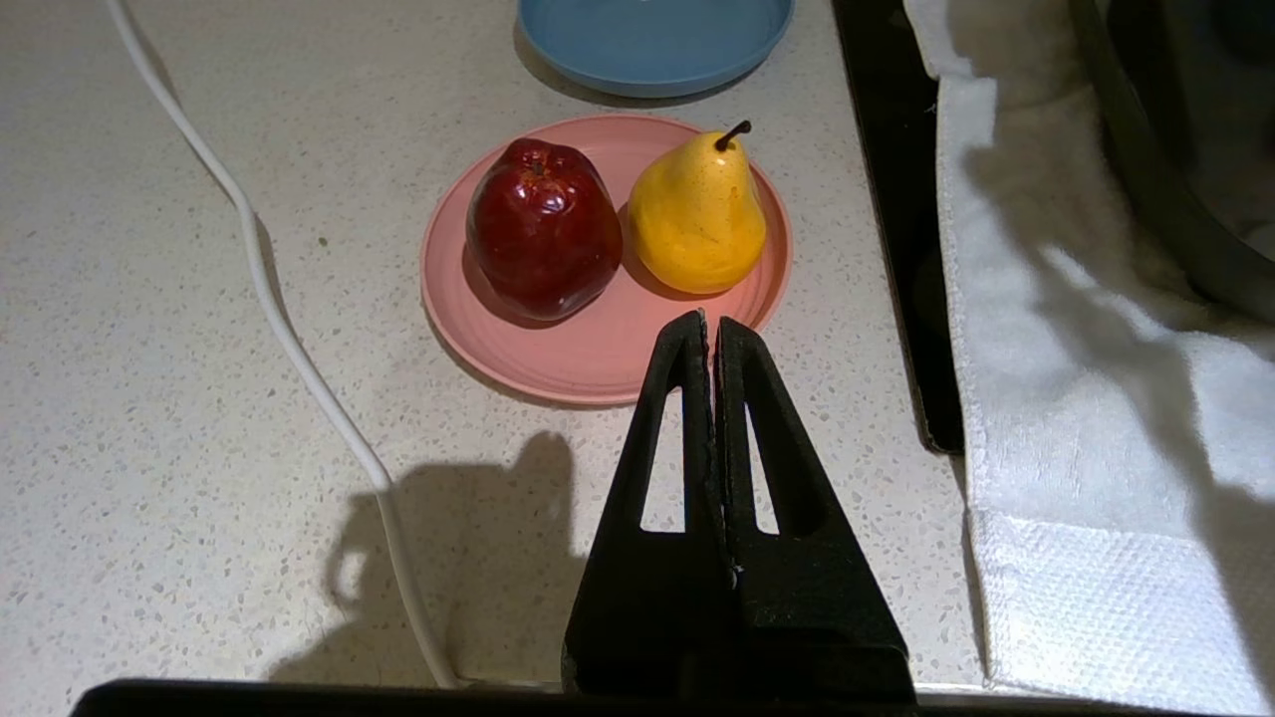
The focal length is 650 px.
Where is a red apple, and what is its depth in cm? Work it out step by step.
Pixel: (542, 227)
Endpoints: (498, 159), (591, 299)
Apparent span = √((591 - 498)² + (299 - 159)²) = 168 px
True span ≈ 7.7 cm
Depth = focal length × true span / apparent span = 650 × 7.7 / 168 = 29.8 cm
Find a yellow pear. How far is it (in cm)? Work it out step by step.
Pixel: (697, 220)
Endpoints: (685, 143), (708, 293)
Apparent span = √((708 - 685)² + (293 - 143)²) = 152 px
True span ≈ 7.4 cm
Depth = focal length × true span / apparent span = 650 × 7.4 / 152 = 31.6 cm
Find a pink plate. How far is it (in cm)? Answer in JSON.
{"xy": [573, 361], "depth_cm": 33.2}
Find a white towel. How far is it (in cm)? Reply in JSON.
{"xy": [1118, 374], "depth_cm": 30.4}
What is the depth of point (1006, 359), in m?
0.309
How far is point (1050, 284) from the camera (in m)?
0.331
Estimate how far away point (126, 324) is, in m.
0.357
